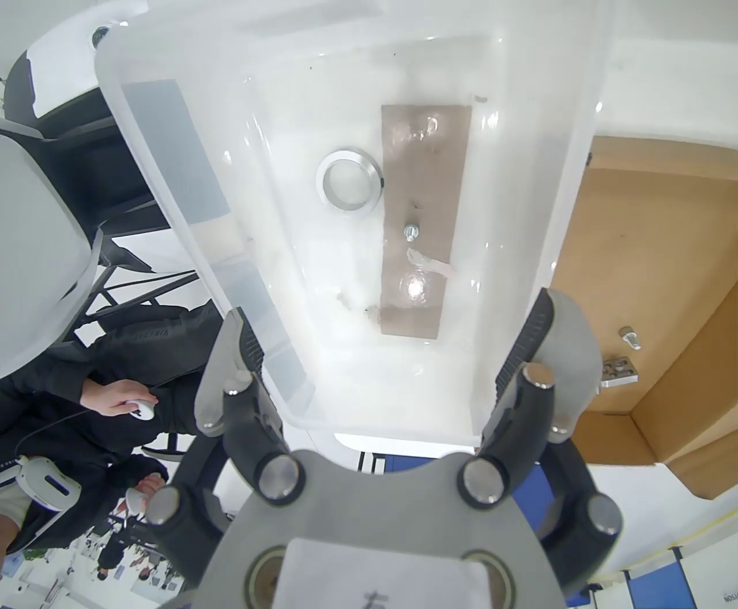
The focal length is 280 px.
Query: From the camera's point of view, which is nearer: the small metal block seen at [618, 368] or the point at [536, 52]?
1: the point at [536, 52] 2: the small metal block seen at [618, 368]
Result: 1
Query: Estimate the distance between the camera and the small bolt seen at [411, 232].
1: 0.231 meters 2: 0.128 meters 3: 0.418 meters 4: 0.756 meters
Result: 1
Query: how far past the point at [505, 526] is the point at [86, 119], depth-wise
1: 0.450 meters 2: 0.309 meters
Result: 1
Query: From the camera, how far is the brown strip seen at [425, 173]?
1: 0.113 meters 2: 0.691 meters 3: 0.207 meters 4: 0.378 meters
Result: 3
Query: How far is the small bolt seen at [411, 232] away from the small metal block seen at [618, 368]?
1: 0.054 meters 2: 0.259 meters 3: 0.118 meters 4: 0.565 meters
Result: 2
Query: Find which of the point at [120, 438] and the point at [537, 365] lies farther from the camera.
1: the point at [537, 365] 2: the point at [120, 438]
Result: 2
